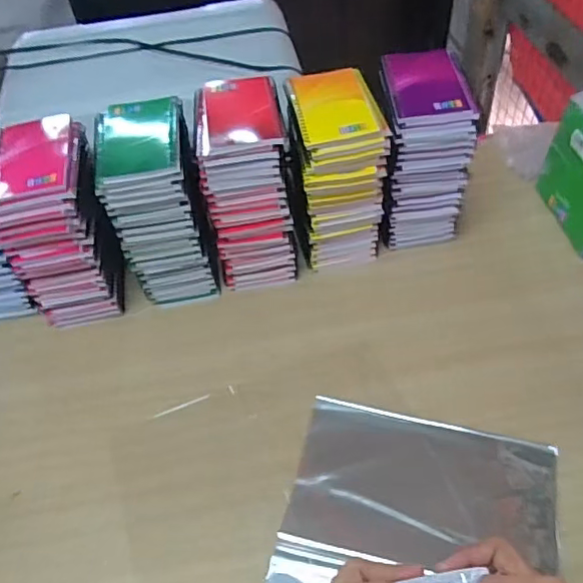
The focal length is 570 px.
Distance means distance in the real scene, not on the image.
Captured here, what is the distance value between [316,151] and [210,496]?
384mm

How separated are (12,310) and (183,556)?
16.47 inches

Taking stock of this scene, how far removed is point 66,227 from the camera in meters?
0.631

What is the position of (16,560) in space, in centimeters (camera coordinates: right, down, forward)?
(-27.7, 27.1, 57.0)

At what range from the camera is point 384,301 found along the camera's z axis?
2.441 ft

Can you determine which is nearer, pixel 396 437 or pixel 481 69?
pixel 396 437

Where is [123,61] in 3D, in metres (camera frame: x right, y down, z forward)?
(-0.281, -0.385, 0.949)

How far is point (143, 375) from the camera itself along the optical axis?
2.317 ft

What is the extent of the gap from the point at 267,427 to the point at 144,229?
0.270m

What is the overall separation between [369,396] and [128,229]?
341mm

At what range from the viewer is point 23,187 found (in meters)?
0.602

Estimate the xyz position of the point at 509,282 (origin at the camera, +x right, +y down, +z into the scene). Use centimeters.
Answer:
(29.2, -1.1, 75.8)

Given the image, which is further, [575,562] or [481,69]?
[481,69]

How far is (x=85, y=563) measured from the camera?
558mm

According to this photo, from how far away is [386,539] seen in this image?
21.55 inches

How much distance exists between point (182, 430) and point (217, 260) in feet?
0.749

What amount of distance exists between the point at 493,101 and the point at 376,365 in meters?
1.905

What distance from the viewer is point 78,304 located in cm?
73.1

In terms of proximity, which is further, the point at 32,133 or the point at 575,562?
the point at 32,133

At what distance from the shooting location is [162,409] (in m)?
0.668

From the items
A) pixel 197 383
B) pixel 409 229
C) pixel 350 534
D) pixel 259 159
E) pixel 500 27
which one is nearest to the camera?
pixel 350 534

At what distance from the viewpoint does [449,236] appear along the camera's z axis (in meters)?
0.788

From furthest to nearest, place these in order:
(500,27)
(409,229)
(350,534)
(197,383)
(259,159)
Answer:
(500,27) → (409,229) → (197,383) → (259,159) → (350,534)
